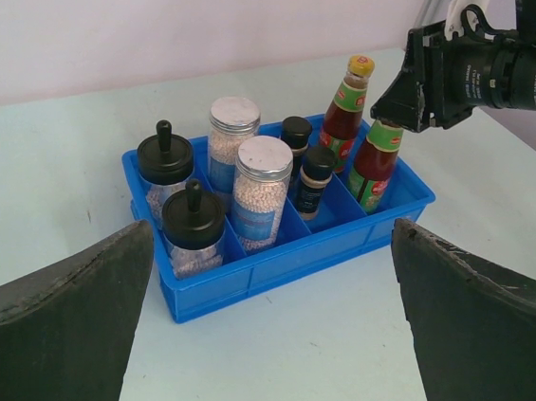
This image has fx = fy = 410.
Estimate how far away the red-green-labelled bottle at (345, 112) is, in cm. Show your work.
Physical size ≈ 4.4 cm
Edges: (329, 107), (361, 117)
Size in pixels = √((361 - 329)² + (117 - 107)²) = 34 px
Depth = focal length × physical size / size in pixels = 410 × 4.4 / 34 = 53.1 cm
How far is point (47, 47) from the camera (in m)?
0.615
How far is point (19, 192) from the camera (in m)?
0.522
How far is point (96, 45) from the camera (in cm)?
64.9
